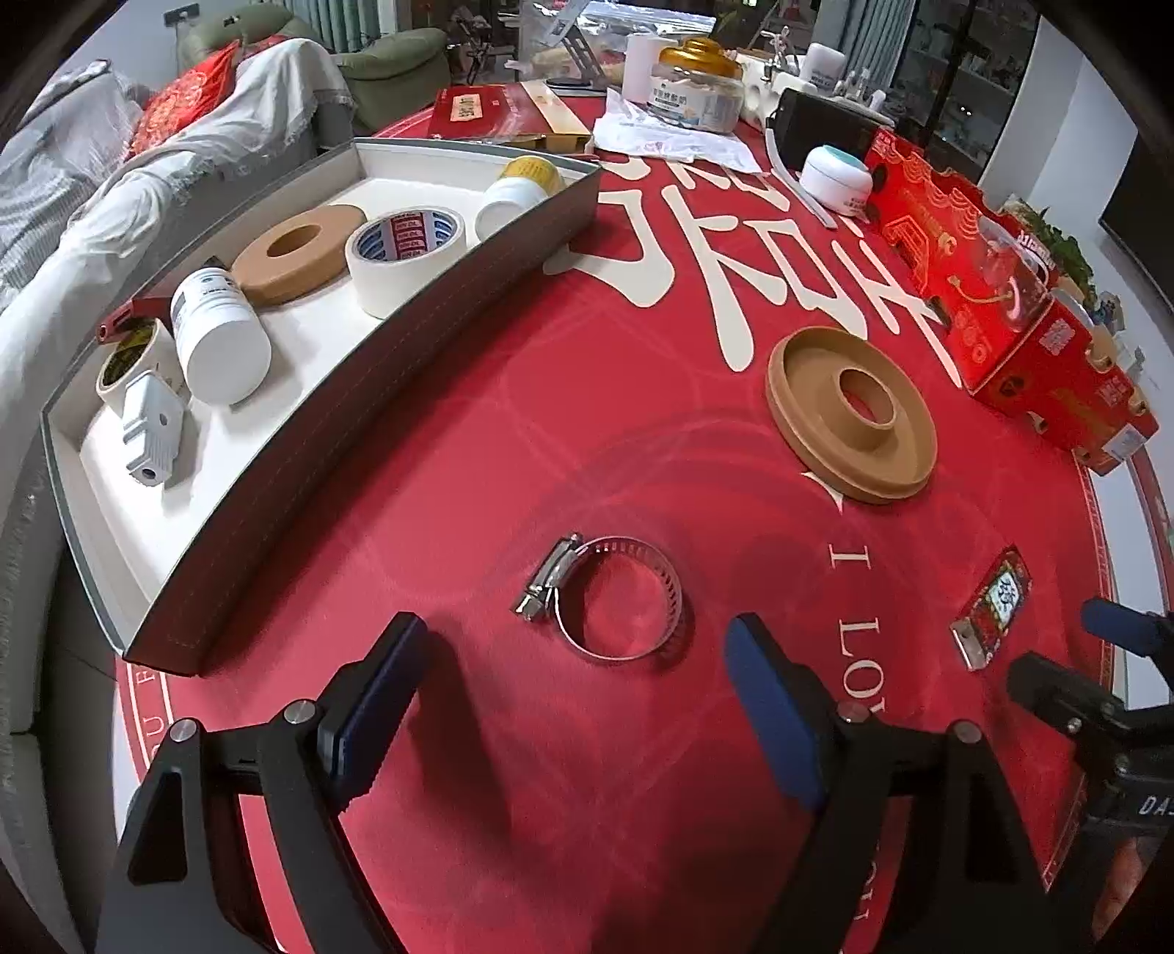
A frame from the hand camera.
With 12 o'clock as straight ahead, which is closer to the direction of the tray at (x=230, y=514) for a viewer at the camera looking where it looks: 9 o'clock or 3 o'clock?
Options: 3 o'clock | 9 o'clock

9 o'clock

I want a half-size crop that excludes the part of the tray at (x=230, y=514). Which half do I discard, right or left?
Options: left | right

left

